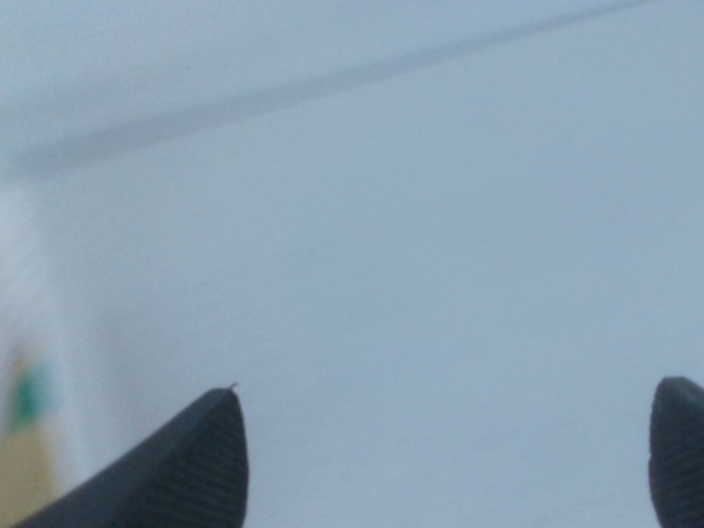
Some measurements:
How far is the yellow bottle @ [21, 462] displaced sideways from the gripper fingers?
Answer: Left 24.1 cm.
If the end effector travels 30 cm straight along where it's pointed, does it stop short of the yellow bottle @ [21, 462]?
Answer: No.
